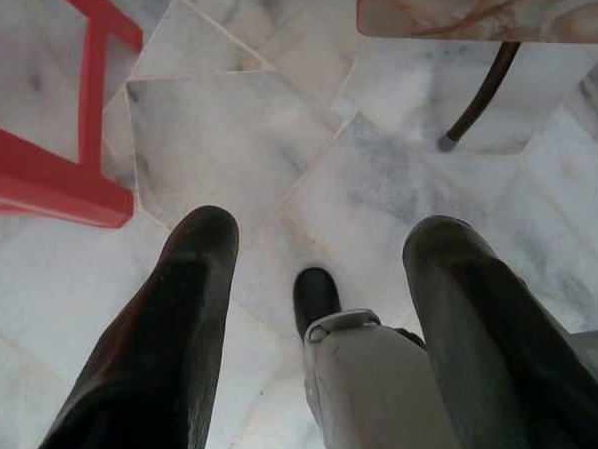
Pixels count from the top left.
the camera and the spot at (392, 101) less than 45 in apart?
yes
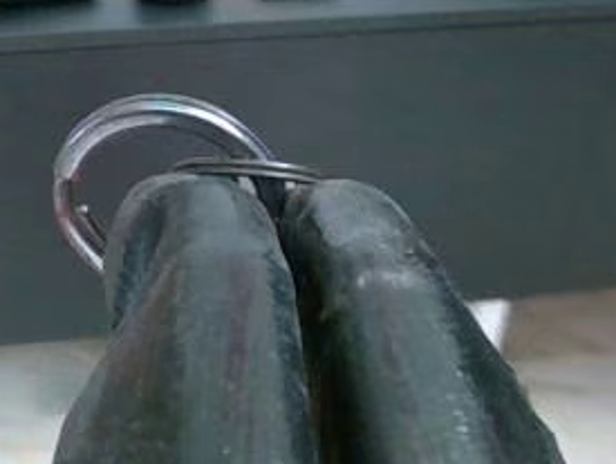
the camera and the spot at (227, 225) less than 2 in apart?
no
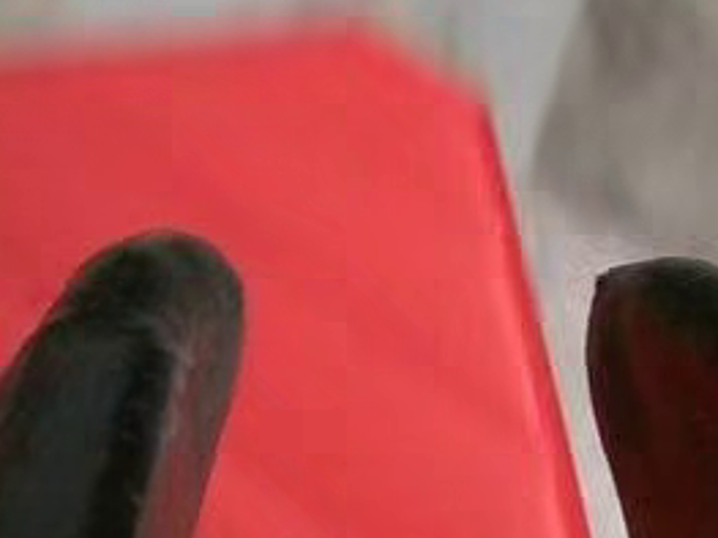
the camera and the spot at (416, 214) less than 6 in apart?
no
